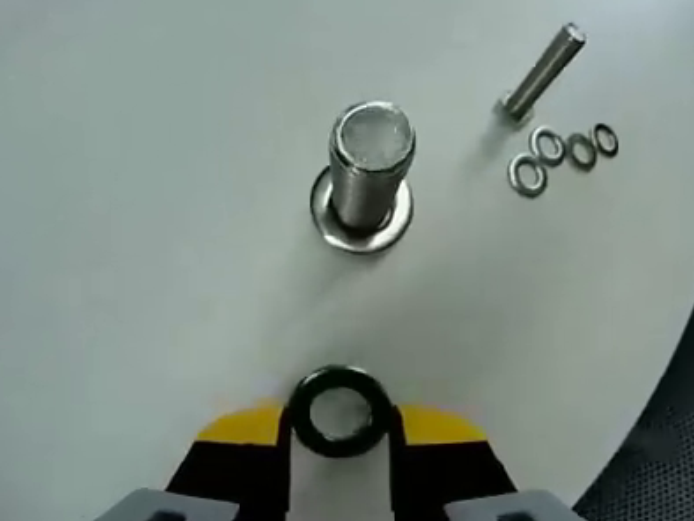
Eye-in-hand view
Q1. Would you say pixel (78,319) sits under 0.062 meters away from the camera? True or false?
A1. False

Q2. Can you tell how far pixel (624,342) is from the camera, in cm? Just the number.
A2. 14.2

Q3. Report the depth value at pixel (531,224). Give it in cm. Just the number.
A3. 14.7

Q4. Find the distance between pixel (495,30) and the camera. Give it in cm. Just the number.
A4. 15.9

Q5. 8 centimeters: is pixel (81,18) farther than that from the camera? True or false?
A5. True

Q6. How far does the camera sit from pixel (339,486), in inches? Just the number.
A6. 5.3

